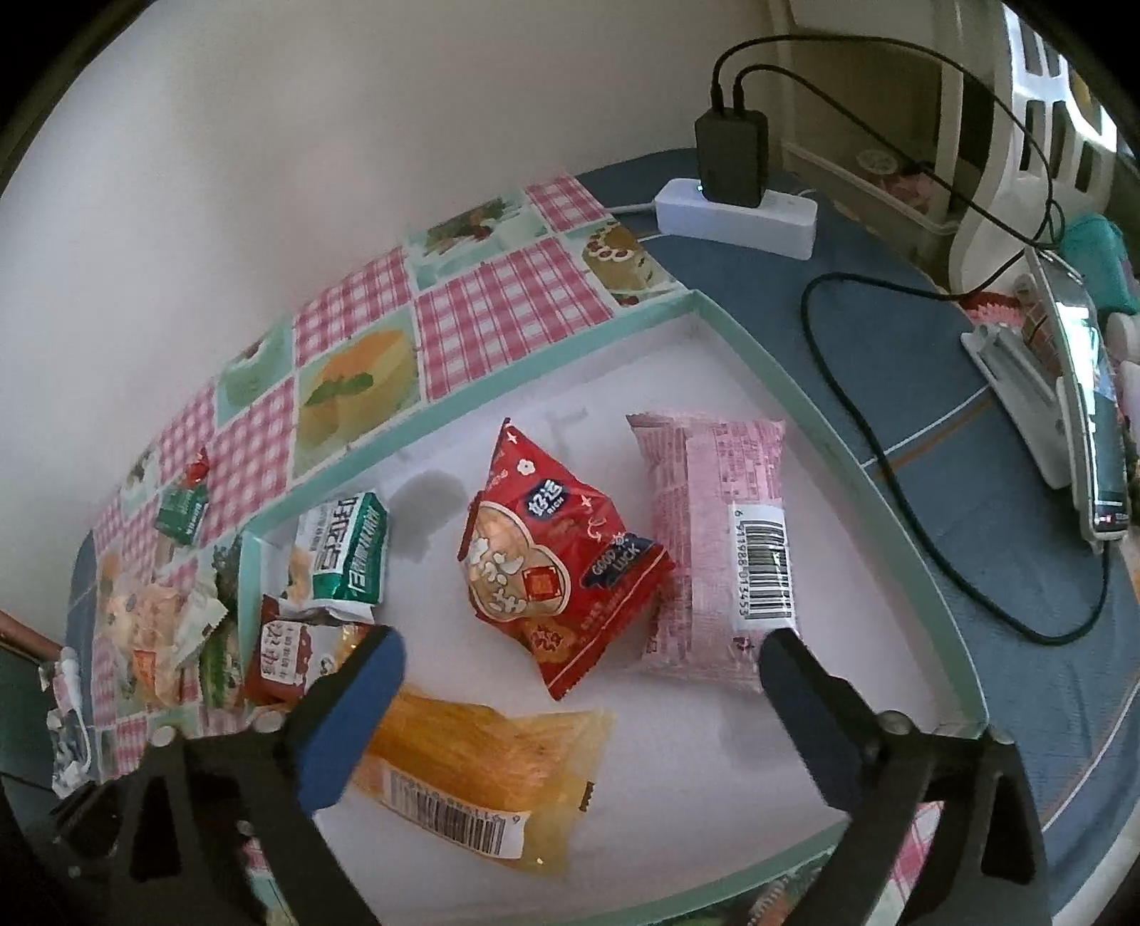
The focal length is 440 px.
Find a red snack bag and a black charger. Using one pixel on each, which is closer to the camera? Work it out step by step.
Red snack bag: pixel (556, 556), depth ≈ 14.0 cm
Black charger: pixel (734, 193), depth ≈ 22.5 cm
Compare the depths: 14.0 < 22.5
Closer to the camera: red snack bag
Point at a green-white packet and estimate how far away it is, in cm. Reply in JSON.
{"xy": [350, 549], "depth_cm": 18.2}
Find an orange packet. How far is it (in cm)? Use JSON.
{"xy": [485, 756], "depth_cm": 11.8}
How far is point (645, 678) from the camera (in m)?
0.15
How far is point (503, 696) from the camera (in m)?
0.17
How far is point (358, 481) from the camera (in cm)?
21.9
